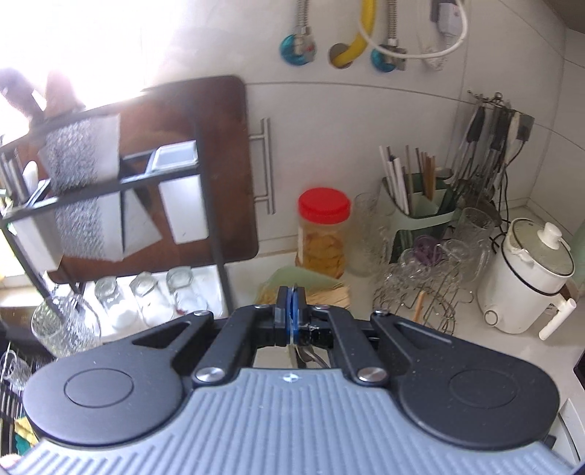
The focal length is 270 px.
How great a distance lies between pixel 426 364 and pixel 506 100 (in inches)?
31.62

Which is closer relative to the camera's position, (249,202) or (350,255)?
(249,202)

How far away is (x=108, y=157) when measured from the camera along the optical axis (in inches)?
8.98

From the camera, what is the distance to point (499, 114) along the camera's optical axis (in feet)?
1.34

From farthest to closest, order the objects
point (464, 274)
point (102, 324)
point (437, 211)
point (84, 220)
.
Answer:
point (437, 211) > point (464, 274) > point (102, 324) > point (84, 220)

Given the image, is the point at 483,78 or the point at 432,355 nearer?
the point at 432,355

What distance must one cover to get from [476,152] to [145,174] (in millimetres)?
625

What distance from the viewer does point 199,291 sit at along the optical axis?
47.3 cm

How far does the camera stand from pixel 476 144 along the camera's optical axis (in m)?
0.49

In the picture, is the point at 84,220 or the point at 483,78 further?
the point at 483,78

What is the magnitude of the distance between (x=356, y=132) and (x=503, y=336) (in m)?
0.51

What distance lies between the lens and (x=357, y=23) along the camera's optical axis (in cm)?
34.7

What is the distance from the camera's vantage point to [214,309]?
1.505ft

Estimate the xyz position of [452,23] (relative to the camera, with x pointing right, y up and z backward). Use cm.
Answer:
(30.0, 38.7, -33.2)

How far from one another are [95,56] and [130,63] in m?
0.07

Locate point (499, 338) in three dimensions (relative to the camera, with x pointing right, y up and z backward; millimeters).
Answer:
(419, -218, -400)

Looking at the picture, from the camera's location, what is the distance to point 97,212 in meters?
0.26

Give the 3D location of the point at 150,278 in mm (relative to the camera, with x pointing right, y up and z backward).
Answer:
(-233, -79, -405)

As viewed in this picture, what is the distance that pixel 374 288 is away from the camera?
0.52m

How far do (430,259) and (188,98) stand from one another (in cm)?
44.3

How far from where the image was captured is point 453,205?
1.696 ft

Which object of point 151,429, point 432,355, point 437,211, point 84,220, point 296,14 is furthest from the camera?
point 437,211

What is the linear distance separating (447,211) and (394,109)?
0.780 feet
